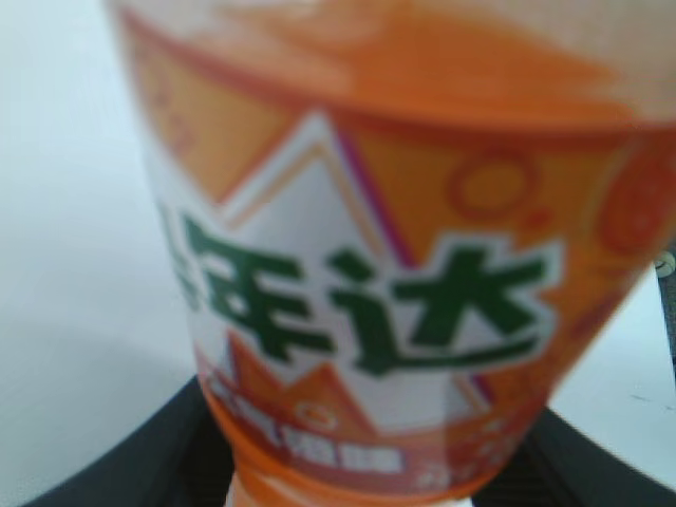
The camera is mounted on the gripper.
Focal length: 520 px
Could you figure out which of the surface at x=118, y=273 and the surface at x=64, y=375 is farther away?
The surface at x=118, y=273
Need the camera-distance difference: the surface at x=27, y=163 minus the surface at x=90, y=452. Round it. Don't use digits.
Eight centimetres
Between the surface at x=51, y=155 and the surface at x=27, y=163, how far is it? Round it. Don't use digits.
One centimetre
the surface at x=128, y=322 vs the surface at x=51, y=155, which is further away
The surface at x=51, y=155
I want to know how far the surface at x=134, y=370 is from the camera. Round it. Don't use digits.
Eighteen centimetres
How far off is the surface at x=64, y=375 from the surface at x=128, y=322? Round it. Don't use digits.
Three centimetres
